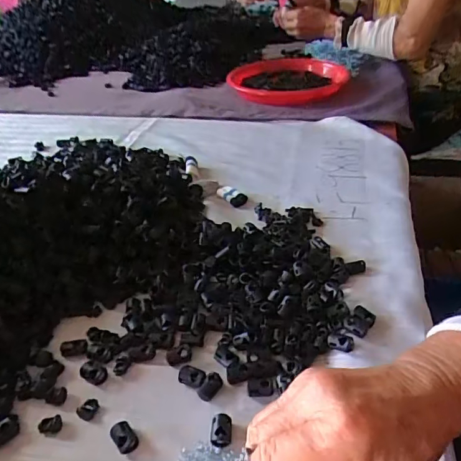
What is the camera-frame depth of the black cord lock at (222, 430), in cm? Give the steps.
Edge pixels: (222, 412), (220, 447)
Physical size across the view ≈ 2.4 cm
Size in the image = sqrt((222 - 220)^2 + (447 - 412)^2) = 35 px
Focal length ≈ 420 px
Distance = focal length * physical size / size in the image = 420 * 2.4 / 35 = 28.8 cm
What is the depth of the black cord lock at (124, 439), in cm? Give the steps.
Edge pixels: (115, 423), (133, 451)
Physical size across the view ≈ 2.3 cm
Size in the image = sqrt((133 - 115)^2 + (451 - 423)^2) = 33 px
Distance = focal length * physical size / size in the image = 420 * 2.3 / 33 = 29.3 cm
